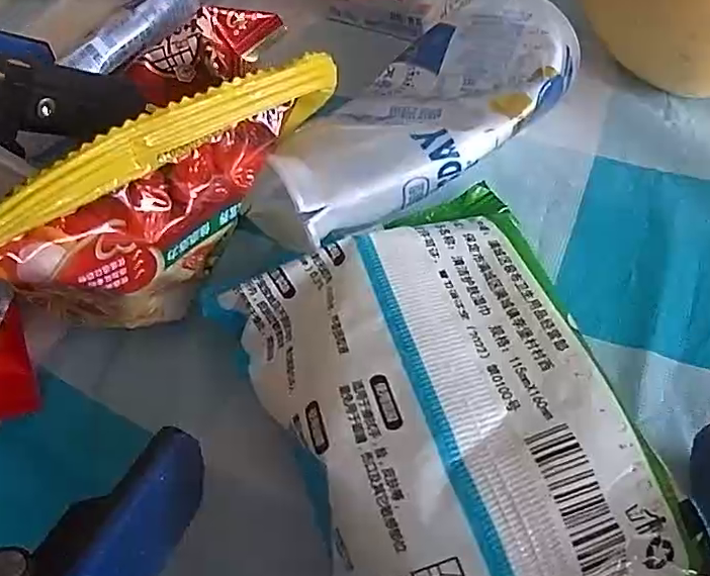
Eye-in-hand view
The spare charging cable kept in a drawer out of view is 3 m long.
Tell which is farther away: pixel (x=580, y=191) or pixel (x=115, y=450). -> pixel (x=580, y=191)
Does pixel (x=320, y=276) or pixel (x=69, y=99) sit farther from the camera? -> pixel (x=69, y=99)
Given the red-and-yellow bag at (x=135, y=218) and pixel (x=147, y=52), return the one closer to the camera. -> the red-and-yellow bag at (x=135, y=218)
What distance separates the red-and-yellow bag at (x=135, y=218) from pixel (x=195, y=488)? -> 49 millimetres
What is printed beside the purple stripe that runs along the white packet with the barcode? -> The stripe on that packet is blue rather than purple, and Chinese text is printed beside it.
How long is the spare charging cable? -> The spare charging cable is 3 m long.
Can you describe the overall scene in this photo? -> Several plastic packages lie on a teal, grey and white checked cloth, including a white packet with a barcode and a red bag with a yellow strip along its top. Dark blue and black gripper parts show at the edges of the view.
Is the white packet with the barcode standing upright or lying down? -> It is lying down on the checked cloth.
